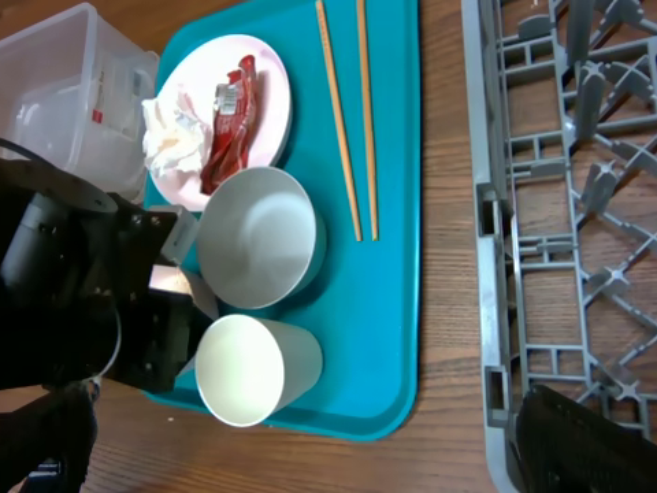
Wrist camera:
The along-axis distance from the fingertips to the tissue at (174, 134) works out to 39.7cm.
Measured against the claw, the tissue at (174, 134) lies left.
